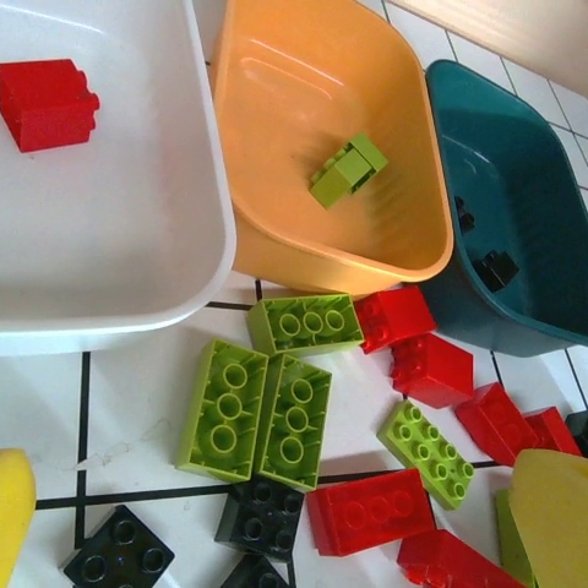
How far across, left or right, is the orange container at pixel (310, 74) from the jaws?
[1] 3.6 cm to the left [2] 3.6 cm to the right

2

I want to point straight at the orange container. In my camera view, up or down?
[1] down [2] up

2

Side of the lime green lego at pixel (408, 435) with respect to the end effector: left or right?
[1] left [2] right

2

